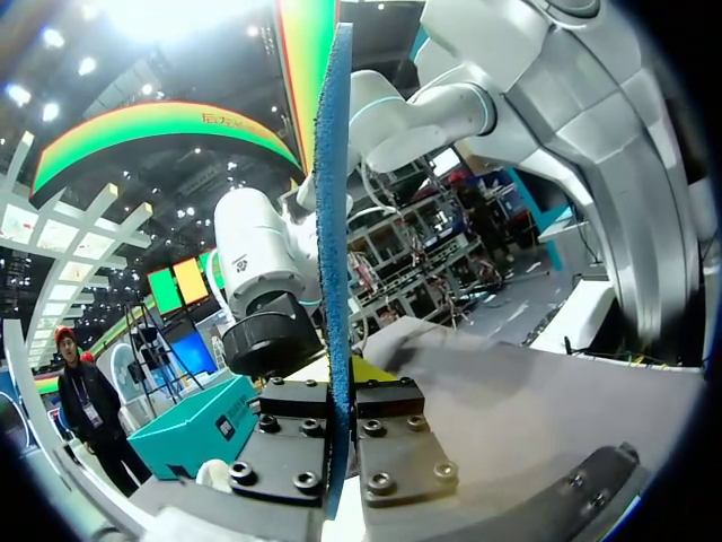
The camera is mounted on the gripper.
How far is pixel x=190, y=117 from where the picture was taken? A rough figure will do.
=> 10 ft
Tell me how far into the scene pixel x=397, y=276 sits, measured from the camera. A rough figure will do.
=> 8 ft
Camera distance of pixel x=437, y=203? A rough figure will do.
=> 8 ft
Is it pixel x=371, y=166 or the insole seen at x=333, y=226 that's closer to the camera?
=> the insole seen at x=333, y=226
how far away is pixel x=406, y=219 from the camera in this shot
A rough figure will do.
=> 8 ft
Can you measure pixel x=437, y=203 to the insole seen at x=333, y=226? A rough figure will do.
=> 9 ft
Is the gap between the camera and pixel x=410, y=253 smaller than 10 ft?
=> yes
